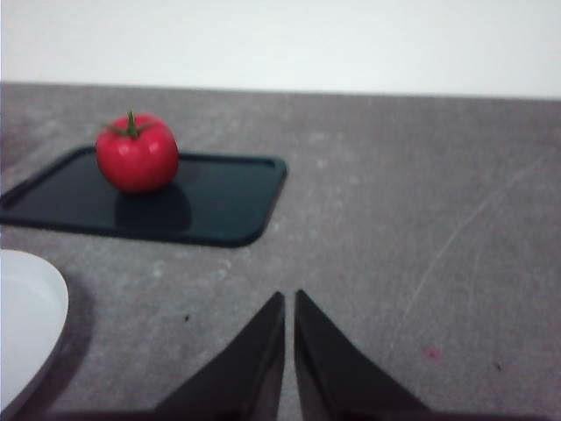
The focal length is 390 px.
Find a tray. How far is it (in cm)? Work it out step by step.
Pixel: (218, 198)
Edges: (14, 186), (274, 203)
Apparent span = √((274 - 14)² + (203 - 186)²) = 261 px
Physical span ≈ 27.4 cm
Depth = focal length · physical span / apparent span = 390 · 27.4 / 261 = 40.9 cm
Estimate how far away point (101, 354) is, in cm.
24.8
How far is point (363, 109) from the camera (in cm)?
61.4
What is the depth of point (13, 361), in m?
0.239
